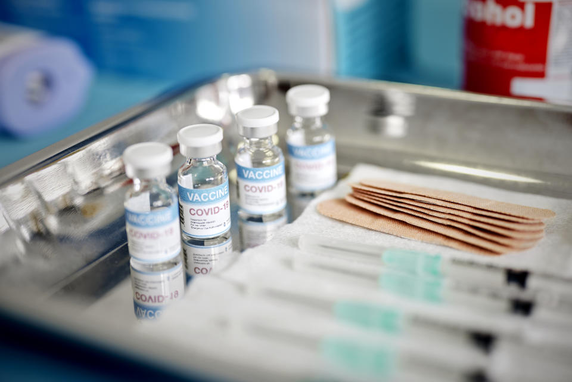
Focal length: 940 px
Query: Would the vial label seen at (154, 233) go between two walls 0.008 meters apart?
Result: Nope.
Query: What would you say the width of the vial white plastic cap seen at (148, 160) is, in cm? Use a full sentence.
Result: The span of the vial white plastic cap seen at (148, 160) from edge to edge is 1.4 centimeters.
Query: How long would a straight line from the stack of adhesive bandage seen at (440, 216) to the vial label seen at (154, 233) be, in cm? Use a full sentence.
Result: The straight-line distance between the stack of adhesive bandage seen at (440, 216) and the vial label seen at (154, 233) is 9.1 centimeters.
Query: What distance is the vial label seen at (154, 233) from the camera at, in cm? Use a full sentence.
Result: The vial label seen at (154, 233) sits 28.3 centimeters from the camera.
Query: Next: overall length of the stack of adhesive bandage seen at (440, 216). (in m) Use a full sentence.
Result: At its longest, the stack of adhesive bandage seen at (440, 216) measures roughly 0.072 meters.
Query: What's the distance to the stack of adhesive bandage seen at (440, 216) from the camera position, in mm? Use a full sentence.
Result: In camera coordinates, the stack of adhesive bandage seen at (440, 216) has a depth of 302 millimeters.
